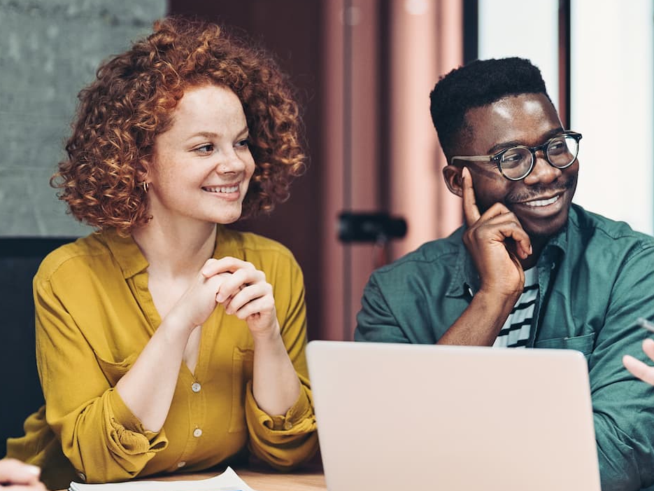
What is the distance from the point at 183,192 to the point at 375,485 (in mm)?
767

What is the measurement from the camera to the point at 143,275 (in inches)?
91.1

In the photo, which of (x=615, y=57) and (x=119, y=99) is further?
(x=615, y=57)

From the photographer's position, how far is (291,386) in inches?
87.3

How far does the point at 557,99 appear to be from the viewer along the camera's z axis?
3772mm

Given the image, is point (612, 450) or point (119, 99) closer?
point (612, 450)

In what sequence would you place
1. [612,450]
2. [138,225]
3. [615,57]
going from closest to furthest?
[612,450] < [138,225] < [615,57]

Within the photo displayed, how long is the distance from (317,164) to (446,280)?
6.19ft

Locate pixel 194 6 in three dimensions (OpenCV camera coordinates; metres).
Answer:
(-0.43, -0.78, 4.39)

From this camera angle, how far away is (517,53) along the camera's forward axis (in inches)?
154

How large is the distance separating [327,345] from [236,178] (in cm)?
72

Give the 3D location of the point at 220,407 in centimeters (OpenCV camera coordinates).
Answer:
(-18, 27, 225)

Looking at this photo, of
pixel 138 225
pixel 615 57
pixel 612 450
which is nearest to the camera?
pixel 612 450

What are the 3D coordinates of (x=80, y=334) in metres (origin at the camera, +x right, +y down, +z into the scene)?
(-0.40, 0.14, 2.19)

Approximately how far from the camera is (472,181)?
7.86ft

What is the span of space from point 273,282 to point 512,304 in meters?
0.44

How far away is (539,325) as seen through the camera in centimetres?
230

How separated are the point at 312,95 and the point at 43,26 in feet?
4.35

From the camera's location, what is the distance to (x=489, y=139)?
7.76 feet

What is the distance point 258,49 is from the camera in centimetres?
256

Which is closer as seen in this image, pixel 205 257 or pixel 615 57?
pixel 205 257

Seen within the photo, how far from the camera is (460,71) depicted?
2.45 meters

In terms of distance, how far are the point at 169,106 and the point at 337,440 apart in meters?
0.84
